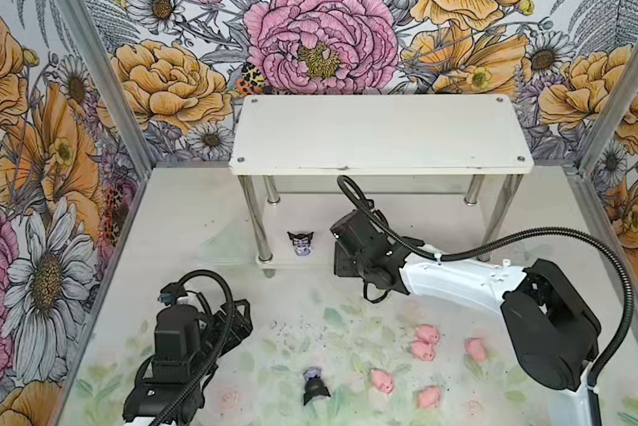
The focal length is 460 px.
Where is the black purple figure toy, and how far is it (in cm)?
(314, 387), 83.8 cm
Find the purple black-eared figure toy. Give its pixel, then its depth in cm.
(301, 244), 93.0 cm
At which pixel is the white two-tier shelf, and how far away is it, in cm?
(272, 138), 79.6 cm
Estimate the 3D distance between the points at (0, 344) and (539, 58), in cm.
118.0
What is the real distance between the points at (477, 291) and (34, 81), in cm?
82.8
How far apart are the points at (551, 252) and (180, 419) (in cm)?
85.1
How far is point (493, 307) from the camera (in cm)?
56.8
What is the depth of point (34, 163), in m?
0.817
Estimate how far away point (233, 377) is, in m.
0.871
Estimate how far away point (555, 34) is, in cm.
99.7
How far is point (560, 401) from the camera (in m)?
0.583
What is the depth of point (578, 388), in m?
0.540
